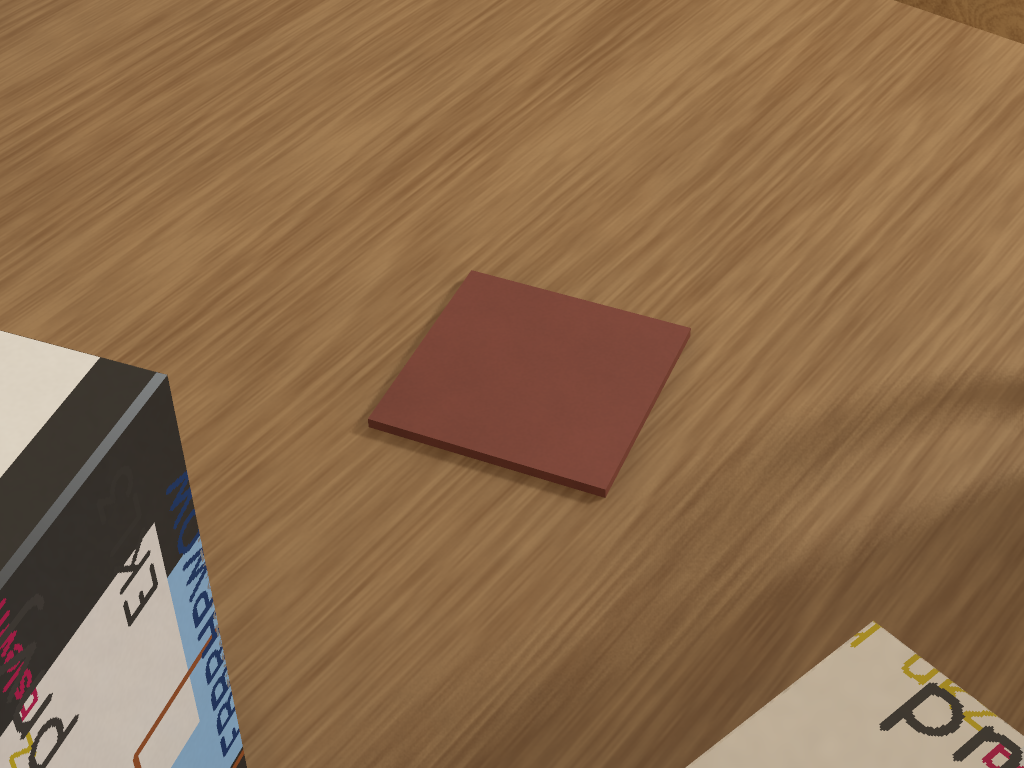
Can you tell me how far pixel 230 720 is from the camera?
0.232m

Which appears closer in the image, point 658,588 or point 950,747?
point 950,747

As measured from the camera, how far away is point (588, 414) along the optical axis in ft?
1.231

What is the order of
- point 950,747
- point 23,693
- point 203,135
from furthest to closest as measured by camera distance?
point 203,135, point 950,747, point 23,693

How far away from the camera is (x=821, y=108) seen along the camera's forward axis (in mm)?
467

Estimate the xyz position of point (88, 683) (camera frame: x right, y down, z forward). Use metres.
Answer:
(-0.047, 0.034, 0.189)

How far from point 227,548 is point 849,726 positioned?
0.136 metres

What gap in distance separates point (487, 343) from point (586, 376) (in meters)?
0.025

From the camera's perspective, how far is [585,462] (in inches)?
14.34

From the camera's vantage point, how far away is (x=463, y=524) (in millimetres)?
355

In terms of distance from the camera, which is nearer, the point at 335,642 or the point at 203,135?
the point at 335,642

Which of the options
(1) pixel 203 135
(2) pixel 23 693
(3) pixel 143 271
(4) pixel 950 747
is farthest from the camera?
(1) pixel 203 135

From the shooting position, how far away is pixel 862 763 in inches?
10.95

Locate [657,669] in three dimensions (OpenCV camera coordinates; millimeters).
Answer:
(28, 55, 327)

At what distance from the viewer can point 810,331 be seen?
399 mm

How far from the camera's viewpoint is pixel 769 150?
1.485ft

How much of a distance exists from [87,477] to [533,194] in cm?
27.2

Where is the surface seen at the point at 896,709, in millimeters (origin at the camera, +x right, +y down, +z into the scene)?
(65, 55, 286)

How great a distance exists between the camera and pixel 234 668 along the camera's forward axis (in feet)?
1.076

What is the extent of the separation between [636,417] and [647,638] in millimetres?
60

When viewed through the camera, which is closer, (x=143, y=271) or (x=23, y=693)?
(x=23, y=693)

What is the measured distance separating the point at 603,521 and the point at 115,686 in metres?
0.172

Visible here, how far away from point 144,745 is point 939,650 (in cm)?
17.8
